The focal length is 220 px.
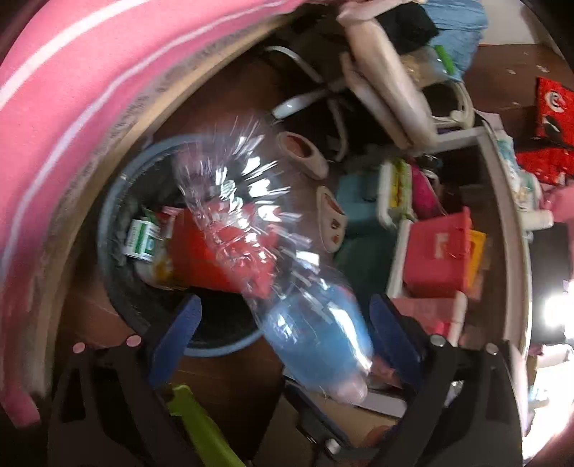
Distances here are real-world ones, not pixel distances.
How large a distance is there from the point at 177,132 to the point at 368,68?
1.662 feet

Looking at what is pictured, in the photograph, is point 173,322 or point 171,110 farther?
point 171,110

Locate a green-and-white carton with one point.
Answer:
(142, 243)

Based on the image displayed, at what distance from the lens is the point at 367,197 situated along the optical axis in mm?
789

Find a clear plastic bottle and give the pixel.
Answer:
[287, 273]

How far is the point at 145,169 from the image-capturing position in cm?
19.8

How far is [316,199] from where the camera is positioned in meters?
0.82

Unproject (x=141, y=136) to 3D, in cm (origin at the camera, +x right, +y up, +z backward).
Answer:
(-19.5, 13.3, -23.2)

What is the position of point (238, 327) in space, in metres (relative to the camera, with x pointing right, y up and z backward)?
(-0.066, -0.130, -0.290)

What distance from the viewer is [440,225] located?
0.55 m

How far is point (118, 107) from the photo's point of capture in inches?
4.74

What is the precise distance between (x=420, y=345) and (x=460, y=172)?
102.5cm

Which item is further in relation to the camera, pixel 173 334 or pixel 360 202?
pixel 360 202

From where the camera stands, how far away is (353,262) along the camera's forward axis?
31.36 inches

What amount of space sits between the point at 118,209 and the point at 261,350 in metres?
0.60

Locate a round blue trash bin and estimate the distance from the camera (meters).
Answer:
[115,201], 0.170 meters

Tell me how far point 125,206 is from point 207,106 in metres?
0.49

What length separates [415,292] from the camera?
0.58 m

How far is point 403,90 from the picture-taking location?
405mm

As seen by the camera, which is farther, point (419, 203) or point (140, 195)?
point (419, 203)
